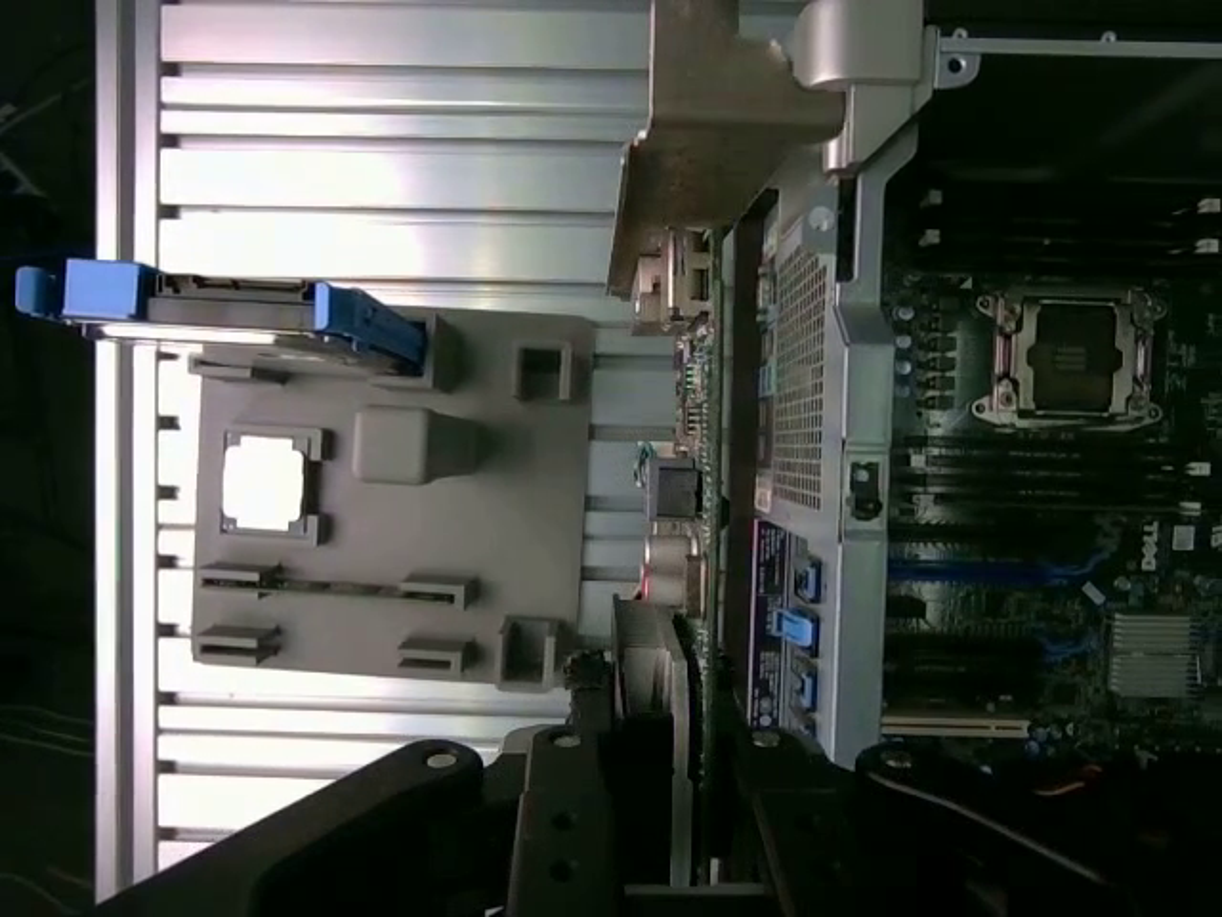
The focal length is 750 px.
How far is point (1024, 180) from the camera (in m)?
0.392
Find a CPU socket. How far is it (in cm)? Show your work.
Location: (1072, 344)
Opposite edges: (992, 357), (1149, 360)
Size in pixels = √((1149 − 992)² + (360 − 357)²) = 157 px
True size ≈ 8.4 cm
Depth = focal length × true size / size in pixels = 750 × 8.4 / 157 = 40.1 cm
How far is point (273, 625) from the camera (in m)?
0.421
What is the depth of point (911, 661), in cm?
40.5
